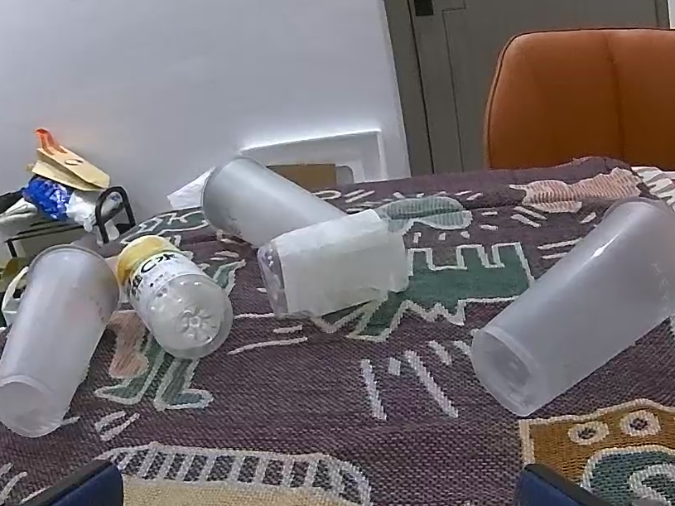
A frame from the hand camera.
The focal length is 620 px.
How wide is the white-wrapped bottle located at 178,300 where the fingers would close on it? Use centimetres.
About 5.8 cm.
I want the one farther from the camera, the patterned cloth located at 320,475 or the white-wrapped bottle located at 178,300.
The white-wrapped bottle lies farther out.
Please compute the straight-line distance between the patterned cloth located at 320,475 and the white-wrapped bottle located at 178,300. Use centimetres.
18.3 cm or so.
